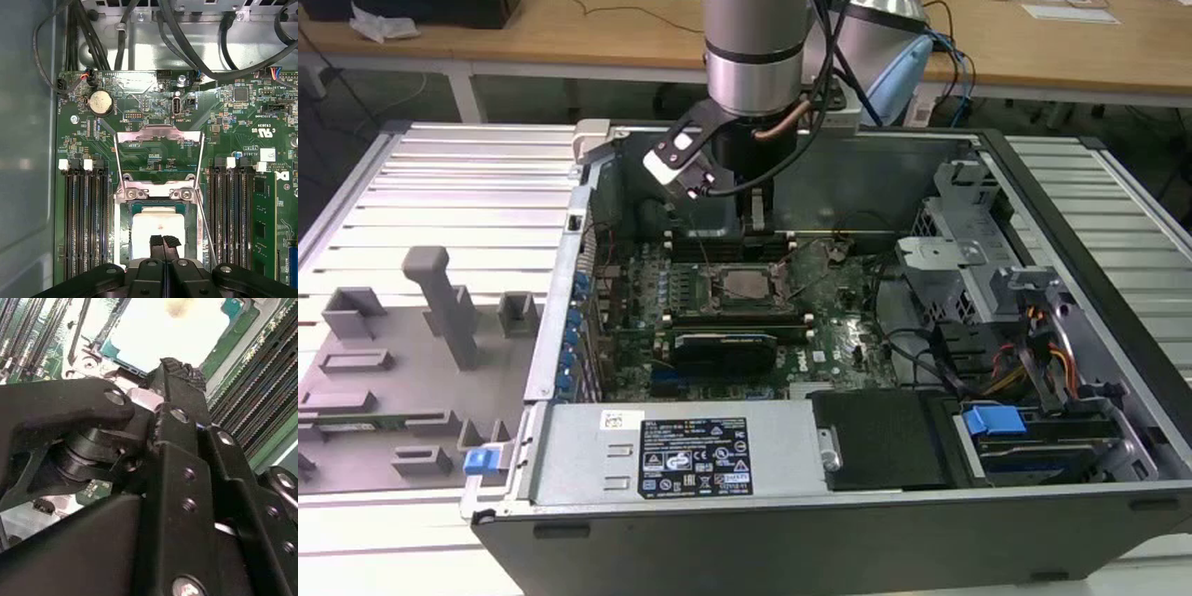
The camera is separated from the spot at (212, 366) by 207 mm.
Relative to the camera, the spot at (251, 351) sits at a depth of 203 mm.
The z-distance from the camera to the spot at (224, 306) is 182 mm.
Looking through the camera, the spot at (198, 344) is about 192 mm away.
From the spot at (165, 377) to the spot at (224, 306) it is 60 mm.
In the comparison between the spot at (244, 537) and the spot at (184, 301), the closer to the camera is the spot at (244, 537).
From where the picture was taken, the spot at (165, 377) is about 144 mm away.
